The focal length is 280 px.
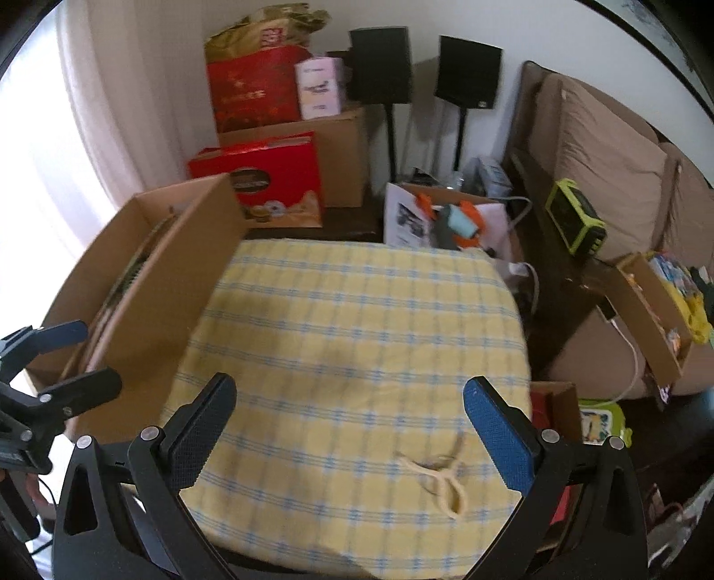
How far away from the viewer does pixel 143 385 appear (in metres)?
0.212

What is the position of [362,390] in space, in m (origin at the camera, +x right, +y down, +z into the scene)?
(0.012, 0.092, 0.253)

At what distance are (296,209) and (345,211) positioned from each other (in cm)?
14.6

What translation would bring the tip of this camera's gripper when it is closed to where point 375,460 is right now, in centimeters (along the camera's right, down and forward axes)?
(2.1, 10.9, 8.1)

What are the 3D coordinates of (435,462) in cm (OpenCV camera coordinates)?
(7.6, 15.0, 20.4)

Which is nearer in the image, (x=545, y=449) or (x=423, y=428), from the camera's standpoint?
(x=545, y=449)

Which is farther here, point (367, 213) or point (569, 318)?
point (367, 213)

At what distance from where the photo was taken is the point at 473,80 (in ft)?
1.738

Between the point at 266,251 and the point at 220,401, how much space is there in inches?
12.51

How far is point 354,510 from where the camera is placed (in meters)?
0.181

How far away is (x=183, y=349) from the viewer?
0.918 feet

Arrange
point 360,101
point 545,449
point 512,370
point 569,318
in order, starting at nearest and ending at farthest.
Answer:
point 545,449 → point 512,370 → point 569,318 → point 360,101

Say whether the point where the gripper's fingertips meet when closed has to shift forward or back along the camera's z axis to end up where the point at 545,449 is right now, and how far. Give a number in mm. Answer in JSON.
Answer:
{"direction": "back", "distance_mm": 75}

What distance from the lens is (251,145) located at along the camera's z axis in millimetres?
536

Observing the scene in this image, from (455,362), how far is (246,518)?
25.8cm

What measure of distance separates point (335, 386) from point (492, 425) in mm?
197

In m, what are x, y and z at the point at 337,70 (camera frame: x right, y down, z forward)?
(-0.032, -0.534, 0.489)

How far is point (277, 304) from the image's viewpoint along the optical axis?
0.324 m

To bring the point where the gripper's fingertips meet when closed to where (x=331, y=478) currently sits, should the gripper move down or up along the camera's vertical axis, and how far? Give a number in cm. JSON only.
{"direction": "down", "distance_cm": 12.3}

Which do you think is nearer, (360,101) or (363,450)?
(363,450)

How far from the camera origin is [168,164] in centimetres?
42.2

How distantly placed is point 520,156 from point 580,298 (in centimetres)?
58.1

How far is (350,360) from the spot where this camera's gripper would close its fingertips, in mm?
149

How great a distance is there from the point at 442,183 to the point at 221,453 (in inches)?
37.13

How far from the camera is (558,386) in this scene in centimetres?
42.4

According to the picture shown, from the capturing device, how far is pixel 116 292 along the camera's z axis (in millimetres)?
276

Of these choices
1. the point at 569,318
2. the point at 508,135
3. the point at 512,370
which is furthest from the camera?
the point at 508,135
